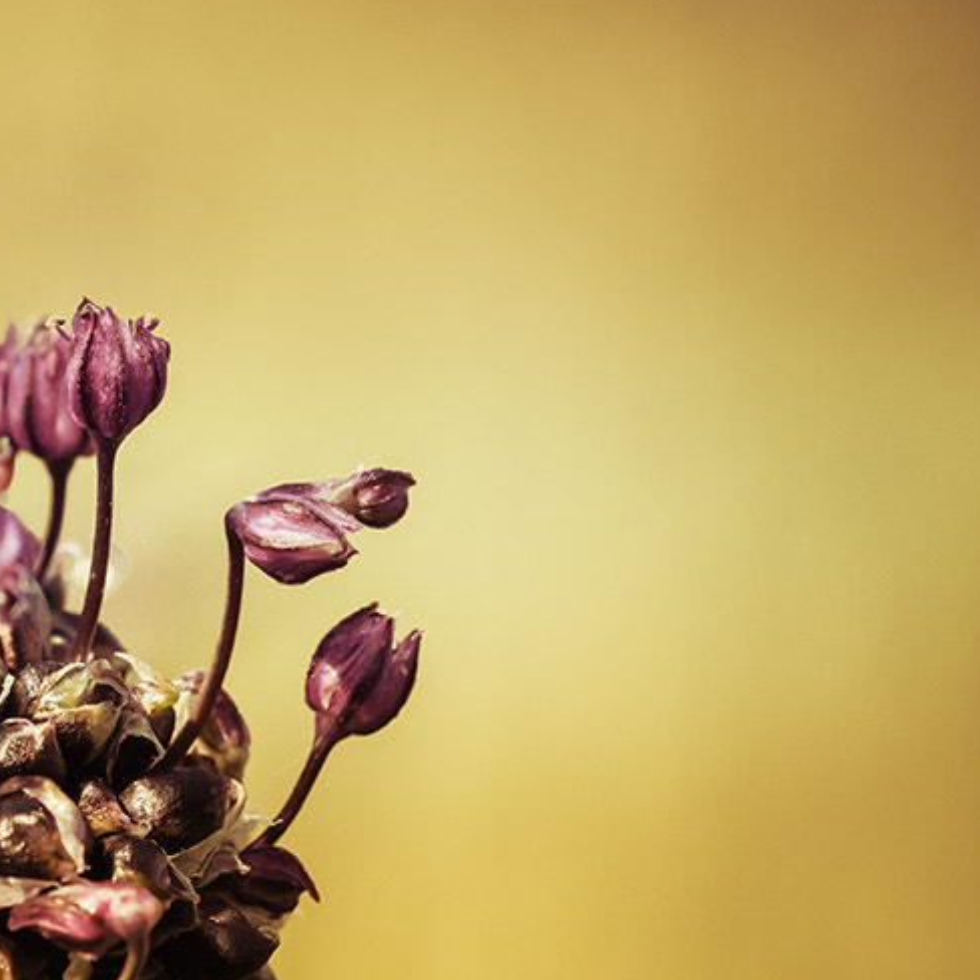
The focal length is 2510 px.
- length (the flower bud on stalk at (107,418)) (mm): 14
